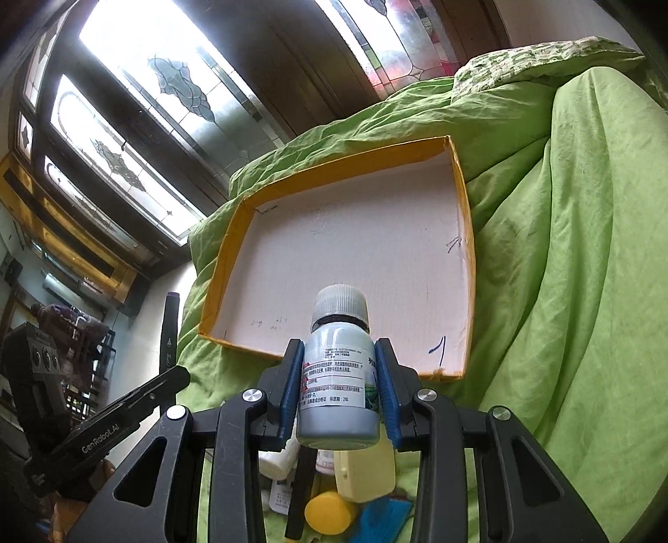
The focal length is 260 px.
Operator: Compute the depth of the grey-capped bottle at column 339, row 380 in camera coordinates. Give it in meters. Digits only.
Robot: 0.09
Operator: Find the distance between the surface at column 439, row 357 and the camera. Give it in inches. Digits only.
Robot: 7
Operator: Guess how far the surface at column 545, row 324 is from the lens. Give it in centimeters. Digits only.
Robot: 13
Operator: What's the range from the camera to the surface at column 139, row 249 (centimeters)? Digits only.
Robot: 183
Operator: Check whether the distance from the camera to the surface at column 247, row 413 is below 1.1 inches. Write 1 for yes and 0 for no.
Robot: 0
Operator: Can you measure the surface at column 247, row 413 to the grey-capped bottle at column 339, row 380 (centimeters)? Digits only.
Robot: 4
